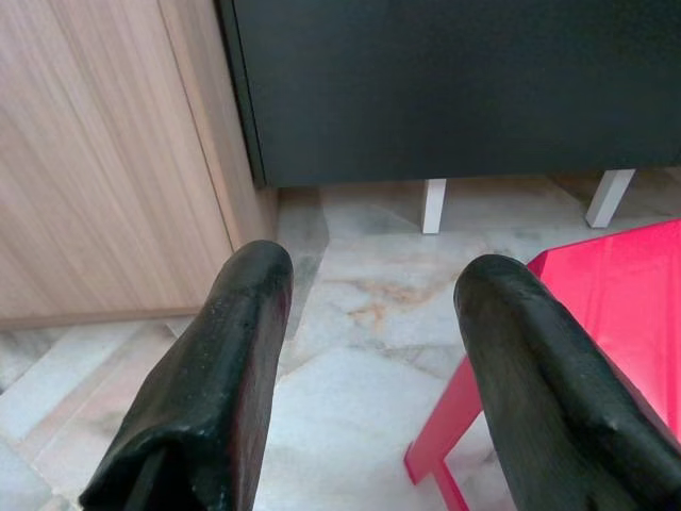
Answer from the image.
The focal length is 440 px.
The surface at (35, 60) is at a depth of 0.464 meters.
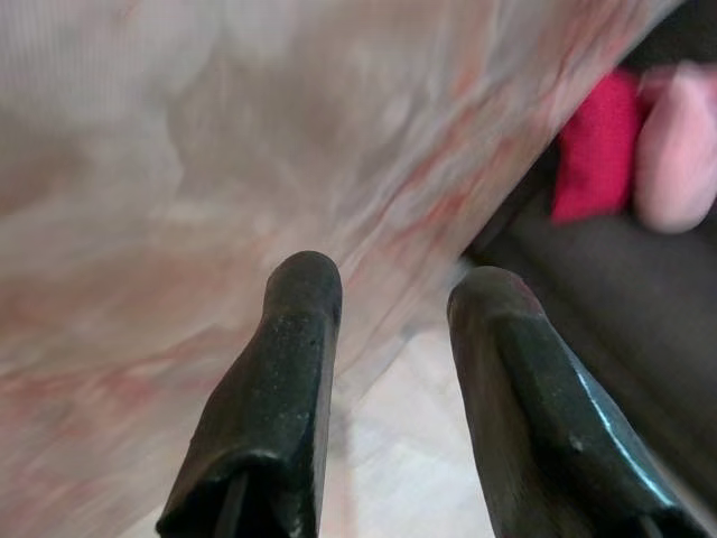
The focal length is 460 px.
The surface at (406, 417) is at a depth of 0.997 meters.
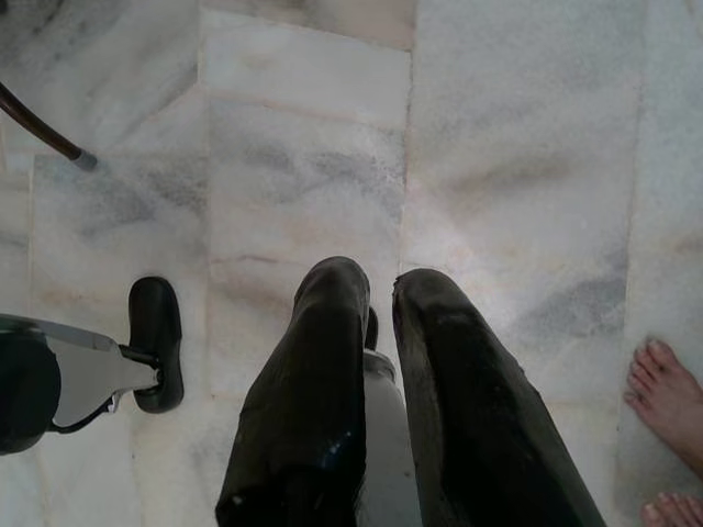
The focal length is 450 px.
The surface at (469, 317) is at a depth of 0.072 meters.
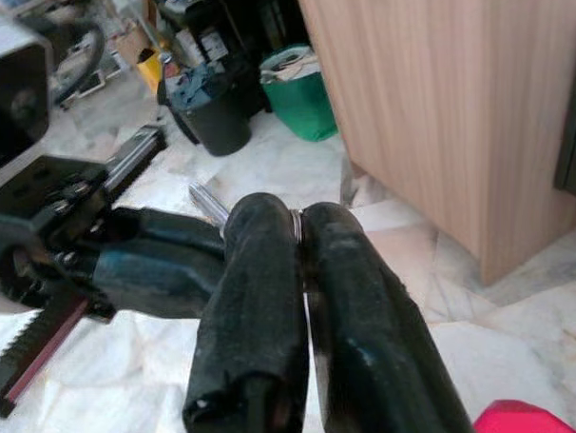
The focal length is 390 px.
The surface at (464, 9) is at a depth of 0.513 meters.
